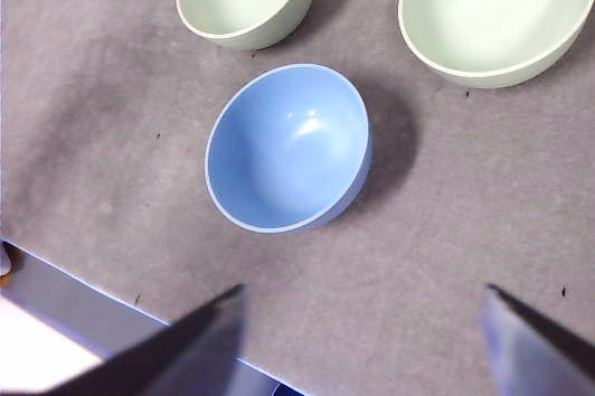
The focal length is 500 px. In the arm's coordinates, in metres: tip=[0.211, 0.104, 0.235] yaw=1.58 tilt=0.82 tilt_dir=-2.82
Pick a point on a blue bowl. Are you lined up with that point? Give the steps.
Blue bowl: pixel (287, 144)
Spot straight below the gripper: (471, 368)
Error right in the picture ~ -0.142 m
Error up in the picture ~ 0.187 m
Picture right, in the arm's axes = (cos(yaw), sin(yaw)) = (cos(1.58), sin(1.58)) = (-0.009, 1.000)
Picture up, in the arm's axes = (-sin(yaw), cos(yaw)) = (-1.000, -0.009)
Move = error right * picture right + error up * picture up = -0.142 * (-0.009, 1.000) + 0.187 * (-1.000, -0.009) = (-0.186, -0.144) m
New position = tip + move = (0.211, 0.104) + (-0.186, -0.144) = (0.025, -0.040) m
Distance to move = sqrt((-0.186)**2 + (-0.144)**2) = 0.235 m
Lined up (within 0.02 m)? 0.235 >= 0.02, so no
